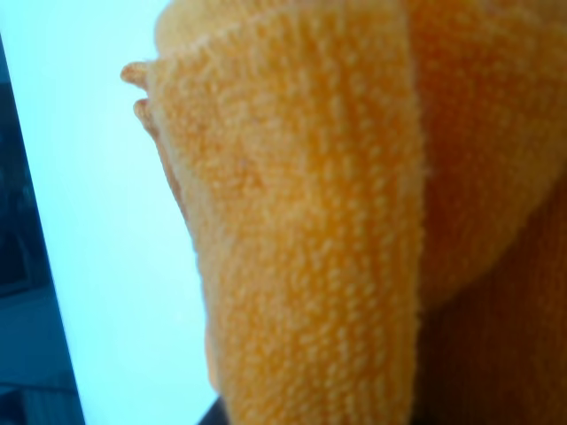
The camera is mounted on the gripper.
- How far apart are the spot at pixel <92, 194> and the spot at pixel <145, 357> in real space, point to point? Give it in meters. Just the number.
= 0.110
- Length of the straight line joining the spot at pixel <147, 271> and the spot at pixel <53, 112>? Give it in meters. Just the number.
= 0.136
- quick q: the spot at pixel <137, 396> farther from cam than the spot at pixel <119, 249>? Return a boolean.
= true
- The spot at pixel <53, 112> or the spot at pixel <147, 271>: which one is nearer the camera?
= spot at pixel <147, 271>
